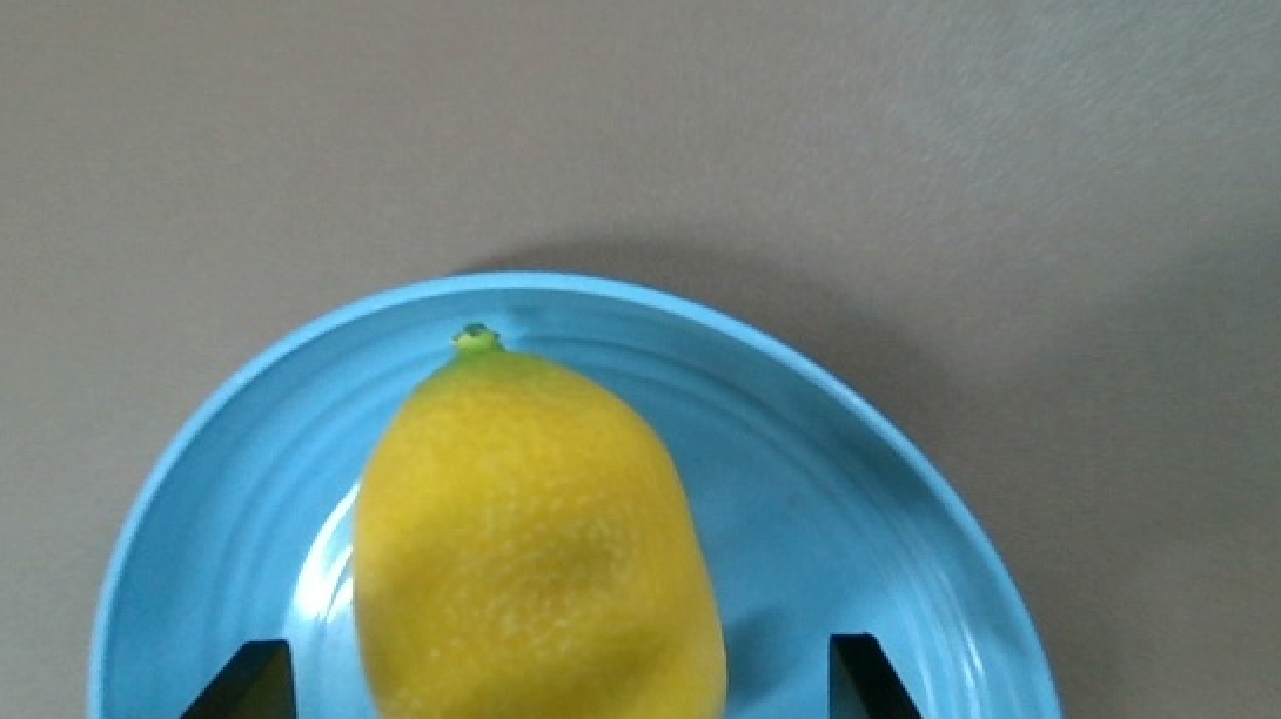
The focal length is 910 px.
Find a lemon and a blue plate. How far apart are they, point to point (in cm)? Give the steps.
Lemon: pixel (539, 600), depth ≈ 13.0 cm
Blue plate: pixel (198, 550), depth ≈ 19.3 cm
Offset across the image ≈ 7.9 cm
Depth offset = 19.3 - 13.0 = 6.3 cm
Total distance = √(offset across the image² + depth offset²) = √(7.9² + 6.3²) = 10.1 cm
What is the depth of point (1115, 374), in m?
0.171
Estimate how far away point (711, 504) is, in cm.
18.0
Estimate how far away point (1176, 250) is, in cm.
16.8
